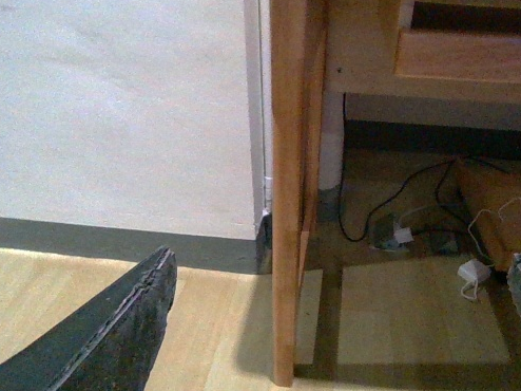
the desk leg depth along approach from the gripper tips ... 38 centimeters.
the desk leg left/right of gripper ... Left.
